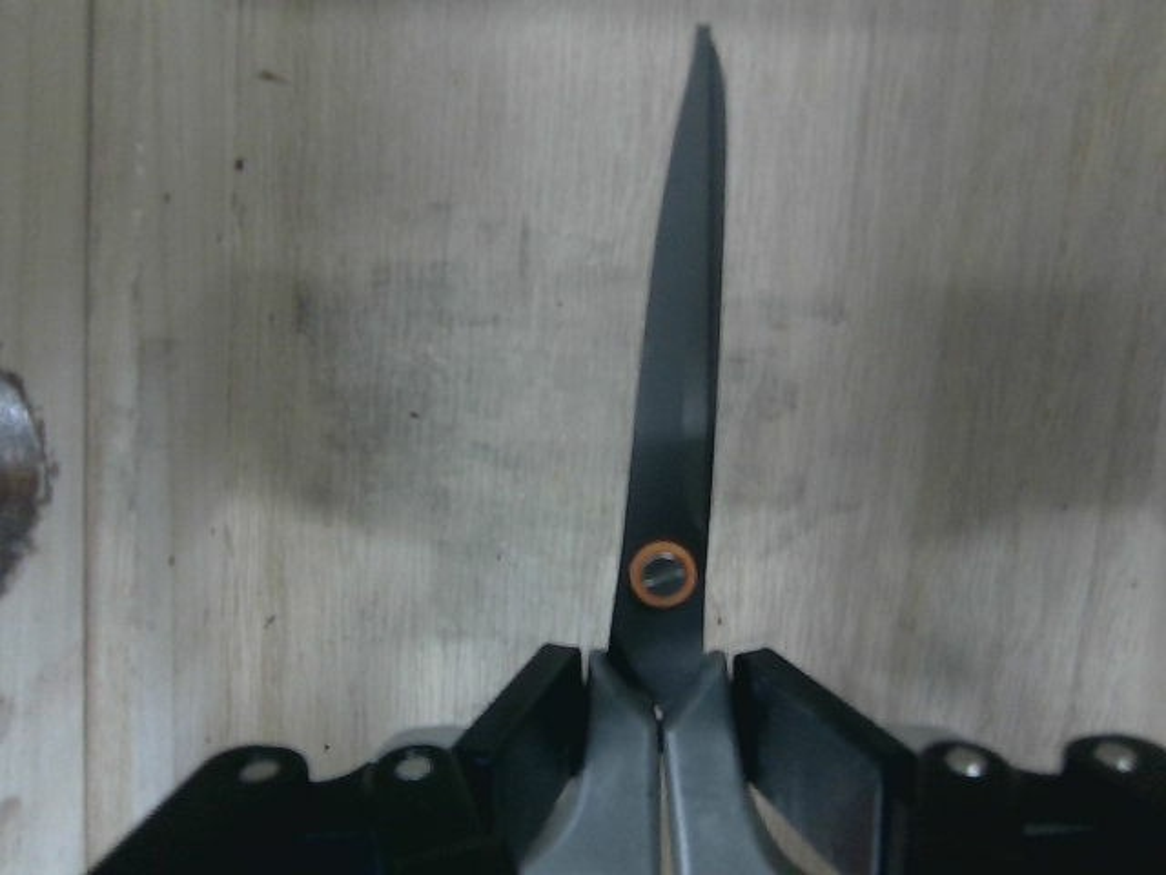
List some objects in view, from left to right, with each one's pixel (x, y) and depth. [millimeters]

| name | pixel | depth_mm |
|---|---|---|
| brown round object | [24, 482] | 137 |
| brown round object | [651, 551] | 133 |

